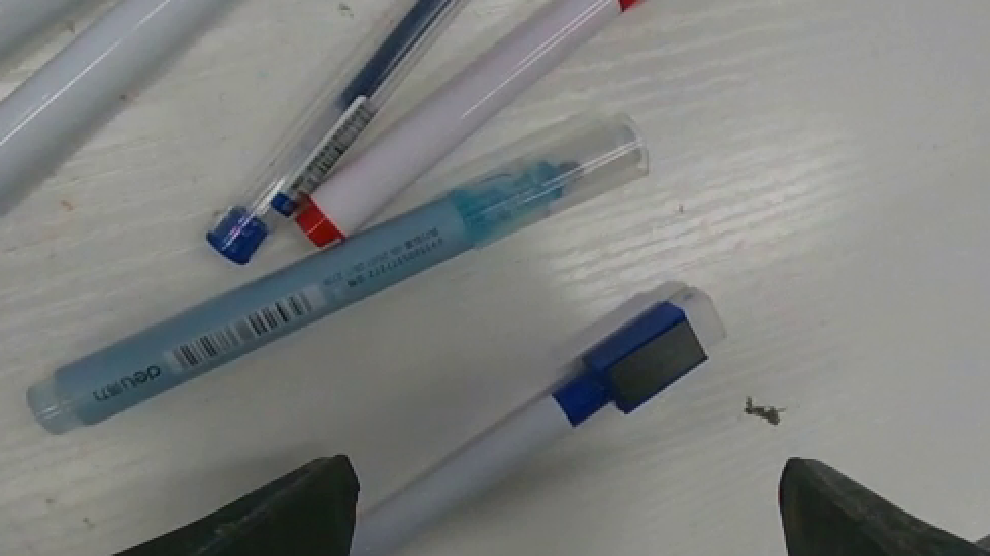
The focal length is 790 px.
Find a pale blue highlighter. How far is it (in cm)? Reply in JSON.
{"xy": [584, 158], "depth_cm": 15.6}
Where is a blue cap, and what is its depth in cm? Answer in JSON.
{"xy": [239, 233], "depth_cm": 13.7}
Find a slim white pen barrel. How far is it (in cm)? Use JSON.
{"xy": [33, 132], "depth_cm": 12.1}
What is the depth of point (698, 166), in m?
0.17
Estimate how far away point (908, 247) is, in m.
0.20
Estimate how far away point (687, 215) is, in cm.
17.1
